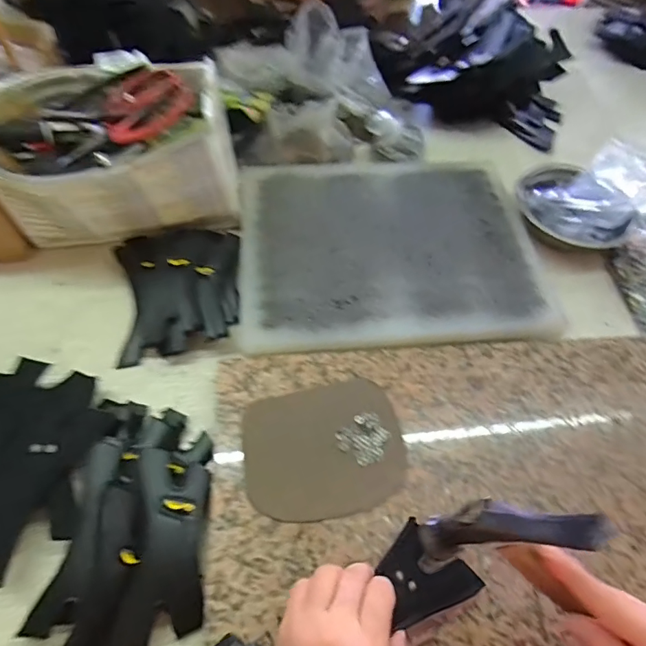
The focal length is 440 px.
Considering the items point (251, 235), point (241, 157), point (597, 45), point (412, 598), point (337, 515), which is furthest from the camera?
point (597, 45)

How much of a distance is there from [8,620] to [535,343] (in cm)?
56.2

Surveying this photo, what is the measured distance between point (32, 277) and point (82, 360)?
156 millimetres

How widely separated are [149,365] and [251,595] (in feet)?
0.86

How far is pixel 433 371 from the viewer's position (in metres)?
0.47

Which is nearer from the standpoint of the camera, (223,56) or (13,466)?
(13,466)

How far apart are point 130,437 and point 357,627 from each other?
11.03 inches

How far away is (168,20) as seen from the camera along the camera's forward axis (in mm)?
843

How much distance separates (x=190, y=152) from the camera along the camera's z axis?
1.620 feet

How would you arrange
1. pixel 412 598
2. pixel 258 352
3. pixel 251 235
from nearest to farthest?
1. pixel 412 598
2. pixel 258 352
3. pixel 251 235

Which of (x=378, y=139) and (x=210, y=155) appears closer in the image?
(x=210, y=155)

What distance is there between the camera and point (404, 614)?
33.8 cm

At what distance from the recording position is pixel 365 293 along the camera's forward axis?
0.52 meters

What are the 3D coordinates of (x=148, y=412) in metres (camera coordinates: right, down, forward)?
(-0.181, 0.093, 0.466)

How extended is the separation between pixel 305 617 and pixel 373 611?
0.04 meters

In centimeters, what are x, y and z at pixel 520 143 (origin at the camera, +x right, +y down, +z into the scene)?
(33.5, -30.4, 74.4)

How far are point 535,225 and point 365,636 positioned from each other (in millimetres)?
527

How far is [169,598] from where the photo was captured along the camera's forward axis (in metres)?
0.36

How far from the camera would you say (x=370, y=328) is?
0.50m

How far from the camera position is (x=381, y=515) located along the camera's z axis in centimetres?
39.0

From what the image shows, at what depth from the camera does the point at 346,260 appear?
546 millimetres

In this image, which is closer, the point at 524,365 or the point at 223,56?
the point at 524,365

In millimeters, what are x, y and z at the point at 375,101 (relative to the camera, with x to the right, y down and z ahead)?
(86, -362, 725)
